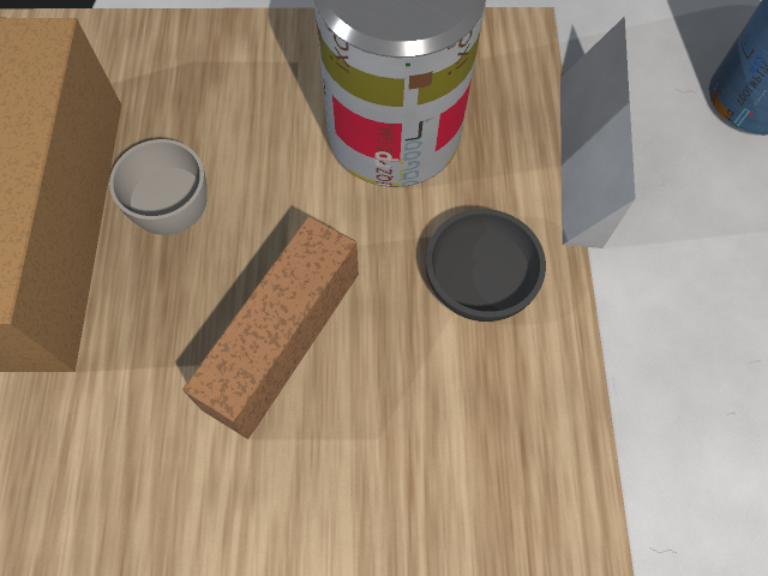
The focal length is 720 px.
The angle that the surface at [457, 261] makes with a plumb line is 90 deg.
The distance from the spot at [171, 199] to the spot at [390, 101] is 137 millimetres.
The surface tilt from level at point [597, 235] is 90 deg.
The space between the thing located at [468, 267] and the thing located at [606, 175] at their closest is 19 millimetres.
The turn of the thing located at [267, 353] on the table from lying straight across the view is 59 deg.
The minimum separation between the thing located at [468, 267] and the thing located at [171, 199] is 118 millimetres.
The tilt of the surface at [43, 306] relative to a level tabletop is 90 deg.
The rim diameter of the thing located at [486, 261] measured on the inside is 54 millimetres.
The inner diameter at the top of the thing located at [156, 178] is 44 millimetres.
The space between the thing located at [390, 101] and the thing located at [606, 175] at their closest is 57 millimetres.
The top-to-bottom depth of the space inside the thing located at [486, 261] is 13 millimetres.
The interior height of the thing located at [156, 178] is 20 millimetres.
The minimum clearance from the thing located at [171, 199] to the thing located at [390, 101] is 69 millimetres.
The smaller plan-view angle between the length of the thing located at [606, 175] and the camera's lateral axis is 85 deg.
